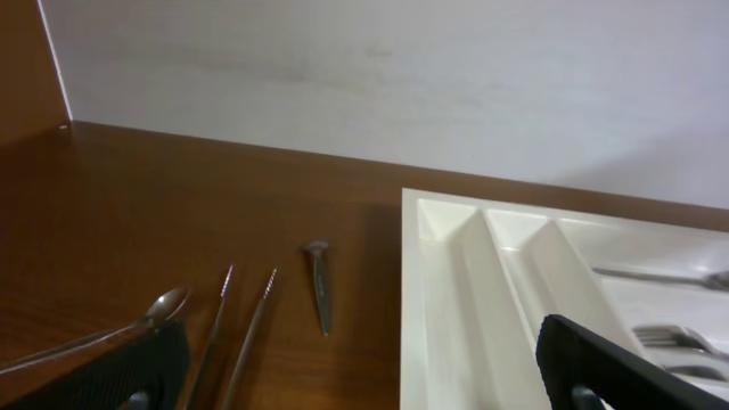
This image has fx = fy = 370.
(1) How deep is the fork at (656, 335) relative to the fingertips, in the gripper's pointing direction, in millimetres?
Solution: Approximately 177 millimetres.
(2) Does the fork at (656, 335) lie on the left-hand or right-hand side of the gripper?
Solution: Right.
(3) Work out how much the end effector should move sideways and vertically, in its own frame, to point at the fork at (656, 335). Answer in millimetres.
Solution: Right: 265 millimetres, down: 180 millimetres.
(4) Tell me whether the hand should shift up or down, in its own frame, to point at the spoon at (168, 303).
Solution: Down.
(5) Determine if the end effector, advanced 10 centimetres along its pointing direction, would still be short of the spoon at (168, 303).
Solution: Yes.
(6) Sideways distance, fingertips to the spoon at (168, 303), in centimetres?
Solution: Left: 16.5 centimetres.
